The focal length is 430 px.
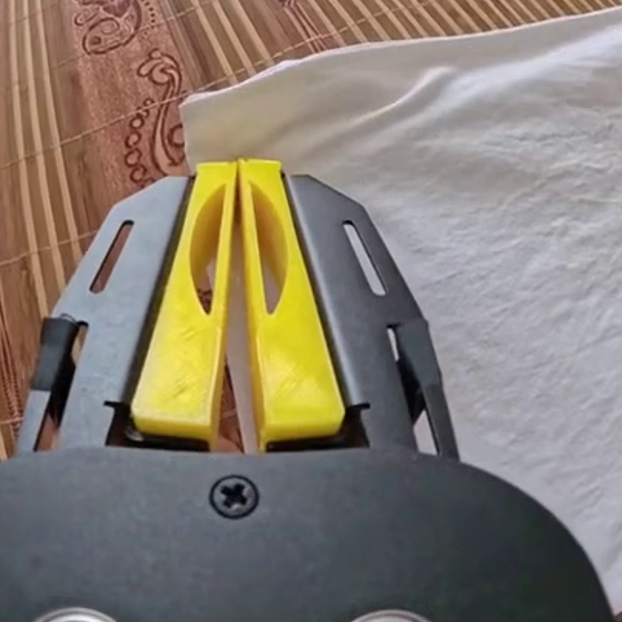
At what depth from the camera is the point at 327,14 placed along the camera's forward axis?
0.247 meters

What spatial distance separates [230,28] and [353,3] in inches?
3.51

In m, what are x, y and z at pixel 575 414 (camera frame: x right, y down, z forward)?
(0.135, 0.061, 0.210)

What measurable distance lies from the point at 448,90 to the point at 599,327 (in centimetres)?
15.3

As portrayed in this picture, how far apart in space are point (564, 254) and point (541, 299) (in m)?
0.028

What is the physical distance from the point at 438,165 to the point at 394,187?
0.089 feet

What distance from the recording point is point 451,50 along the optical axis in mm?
217

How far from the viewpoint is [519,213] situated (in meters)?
0.215

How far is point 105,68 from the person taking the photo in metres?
0.245

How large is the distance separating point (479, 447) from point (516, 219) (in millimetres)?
113

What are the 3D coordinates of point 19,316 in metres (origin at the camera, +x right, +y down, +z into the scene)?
(-0.170, 0.013, 0.225)

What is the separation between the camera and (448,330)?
8.31 inches

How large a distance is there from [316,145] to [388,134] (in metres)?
0.039

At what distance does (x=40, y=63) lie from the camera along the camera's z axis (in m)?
0.246

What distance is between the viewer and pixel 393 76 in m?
0.212

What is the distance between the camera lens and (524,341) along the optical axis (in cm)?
21.1

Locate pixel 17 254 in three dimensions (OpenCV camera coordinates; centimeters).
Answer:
(-17.9, -2.5, 23.0)

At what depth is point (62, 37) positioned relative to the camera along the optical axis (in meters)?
0.249
